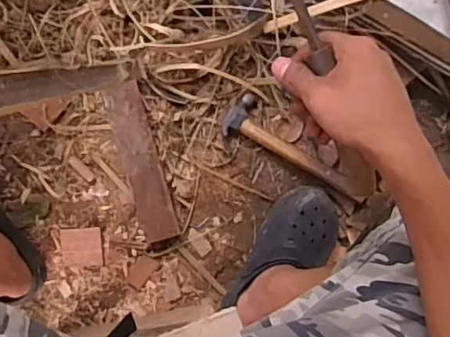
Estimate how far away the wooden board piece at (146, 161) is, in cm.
82.4
